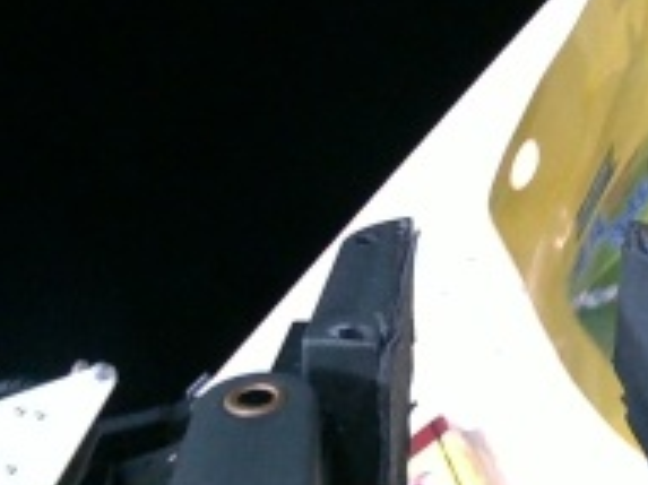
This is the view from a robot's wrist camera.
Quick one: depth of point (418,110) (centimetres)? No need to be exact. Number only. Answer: 114
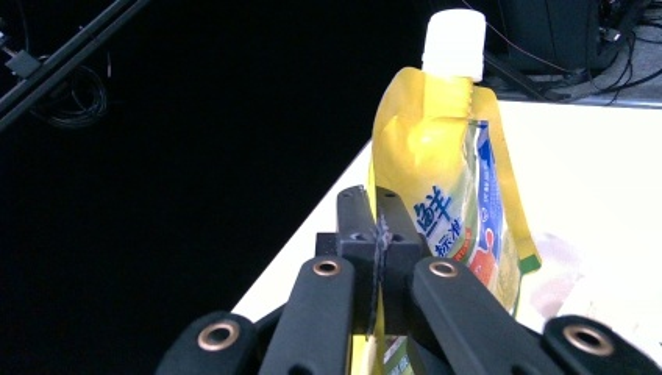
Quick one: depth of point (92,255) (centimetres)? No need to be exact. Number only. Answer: 85
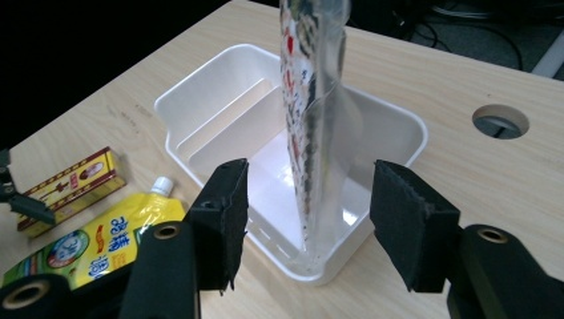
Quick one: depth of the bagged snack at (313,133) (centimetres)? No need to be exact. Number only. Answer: 13
